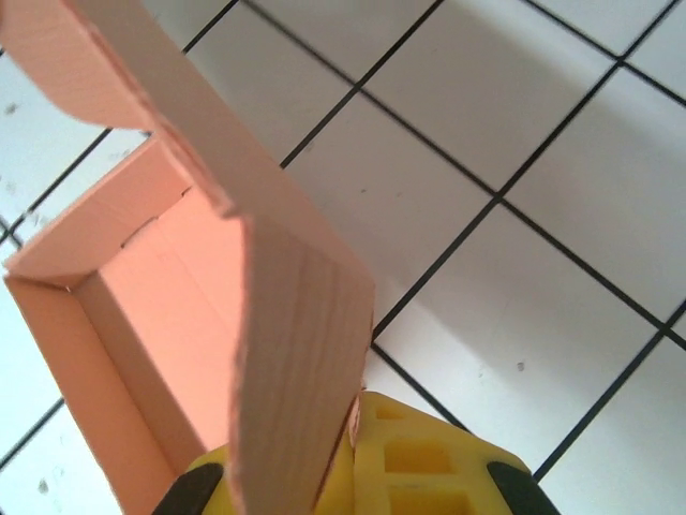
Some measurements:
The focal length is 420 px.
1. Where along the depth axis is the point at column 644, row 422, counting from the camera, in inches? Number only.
7.6
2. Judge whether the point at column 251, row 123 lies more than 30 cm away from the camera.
No.
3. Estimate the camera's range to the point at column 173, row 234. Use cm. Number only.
23.4
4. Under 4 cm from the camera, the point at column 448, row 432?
No.
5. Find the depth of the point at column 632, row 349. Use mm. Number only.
200
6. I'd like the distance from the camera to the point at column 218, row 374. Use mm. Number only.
219
